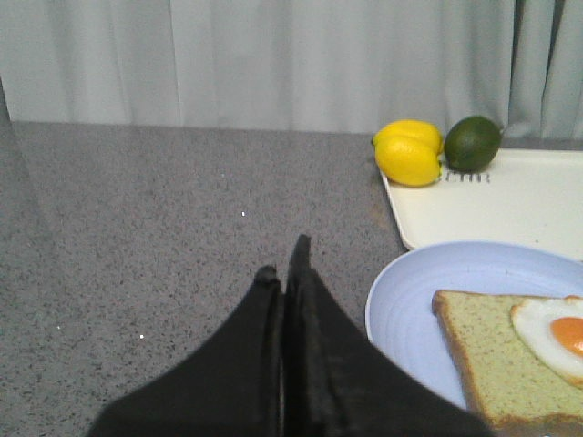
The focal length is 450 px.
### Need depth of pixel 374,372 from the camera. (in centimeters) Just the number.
6.8

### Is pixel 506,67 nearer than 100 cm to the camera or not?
Yep

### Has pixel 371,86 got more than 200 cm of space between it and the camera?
Nope

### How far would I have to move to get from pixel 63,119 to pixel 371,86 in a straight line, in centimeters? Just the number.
50.8

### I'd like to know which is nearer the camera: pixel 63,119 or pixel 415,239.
pixel 415,239

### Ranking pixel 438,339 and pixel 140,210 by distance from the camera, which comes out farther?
pixel 140,210

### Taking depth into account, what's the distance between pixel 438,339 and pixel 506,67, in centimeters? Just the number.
48.1

